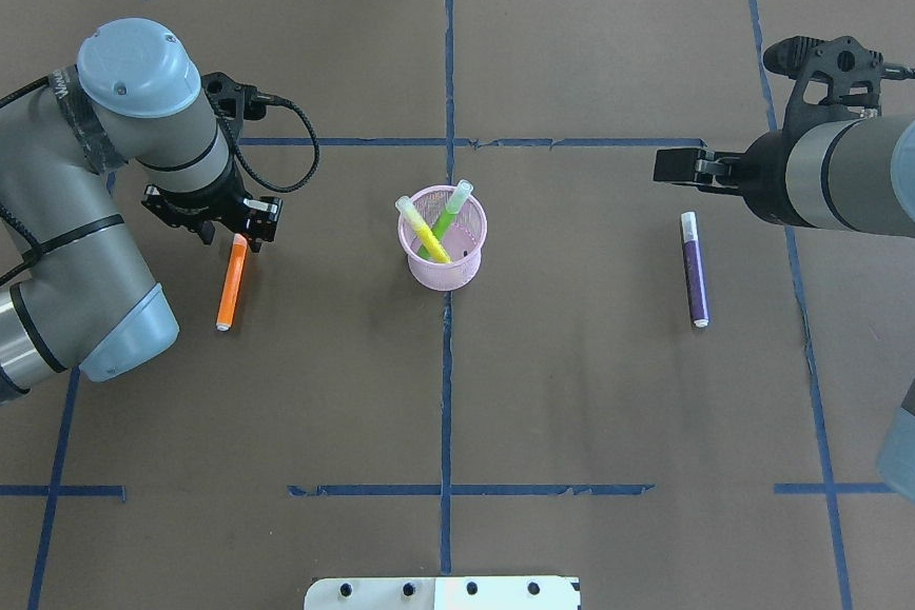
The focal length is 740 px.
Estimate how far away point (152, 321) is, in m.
0.560
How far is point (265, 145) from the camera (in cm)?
89.5
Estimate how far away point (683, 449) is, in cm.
77.3
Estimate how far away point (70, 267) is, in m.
0.538
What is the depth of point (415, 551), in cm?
73.5
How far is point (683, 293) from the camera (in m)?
0.831
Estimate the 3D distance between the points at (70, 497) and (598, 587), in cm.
53.9
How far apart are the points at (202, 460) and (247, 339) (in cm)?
13.2
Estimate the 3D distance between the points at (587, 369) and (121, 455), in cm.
49.7
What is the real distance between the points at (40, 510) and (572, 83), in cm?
75.6
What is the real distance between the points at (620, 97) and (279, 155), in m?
0.426
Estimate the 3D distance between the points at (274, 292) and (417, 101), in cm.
29.2
